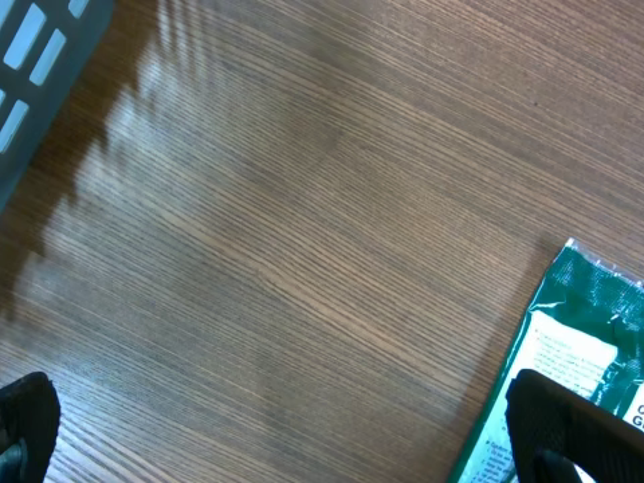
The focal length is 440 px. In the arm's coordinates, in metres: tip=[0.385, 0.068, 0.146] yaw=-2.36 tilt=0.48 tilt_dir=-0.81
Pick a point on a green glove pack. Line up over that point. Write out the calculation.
Green glove pack: at (613, 337)
Going straight down, the gripper lands at: (279, 307)
Offset right in the picture ≈ 0.193 m
Offset up in the picture ≈ -0.014 m
Picture right, in the arm's axes = (cos(yaw), sin(yaw)) = (cos(-2.36), sin(-2.36)) = (-0.710, -0.704)
Picture up, in the arm's axes = (-sin(yaw), cos(yaw)) = (0.704, -0.710)
Move = offset right × picture right + offset up × picture up = 0.193 × (-0.710, -0.704) + (-0.014) × (0.704, -0.710) = (-0.147, -0.126) m
Goal = tip + move = (0.385, 0.068) + (-0.147, -0.126) = (0.238, -0.058) m
Distance to move = √((-0.147)² + (-0.126)²) = 0.194 m
Lined up before moving (within 0.02 m)? 0.194 ≥ 0.02, so no
